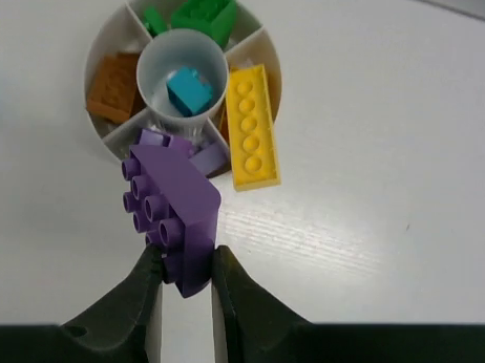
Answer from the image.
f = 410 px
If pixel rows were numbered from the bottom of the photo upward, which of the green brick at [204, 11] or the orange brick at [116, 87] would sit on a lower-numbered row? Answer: The orange brick
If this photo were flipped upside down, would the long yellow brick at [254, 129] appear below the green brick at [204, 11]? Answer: No
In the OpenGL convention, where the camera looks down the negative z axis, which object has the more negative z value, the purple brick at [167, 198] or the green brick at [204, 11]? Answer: The green brick
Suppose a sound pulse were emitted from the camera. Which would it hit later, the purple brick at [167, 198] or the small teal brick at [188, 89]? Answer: The small teal brick
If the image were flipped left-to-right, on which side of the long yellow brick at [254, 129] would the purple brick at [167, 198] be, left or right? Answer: Right
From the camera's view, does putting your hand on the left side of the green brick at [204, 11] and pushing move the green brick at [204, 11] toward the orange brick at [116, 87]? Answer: No
